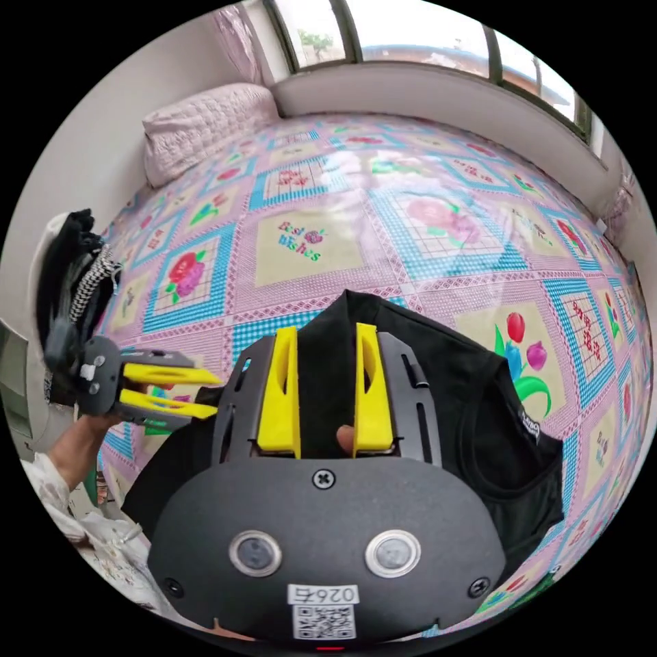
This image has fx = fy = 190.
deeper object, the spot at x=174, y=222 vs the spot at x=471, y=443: spot at x=174, y=222
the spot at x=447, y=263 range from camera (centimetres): 20.4
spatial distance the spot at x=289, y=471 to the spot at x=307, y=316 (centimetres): 16.9
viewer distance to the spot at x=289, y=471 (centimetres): 4.6
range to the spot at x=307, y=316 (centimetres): 20.5
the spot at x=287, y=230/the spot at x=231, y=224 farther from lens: spot at x=231, y=224
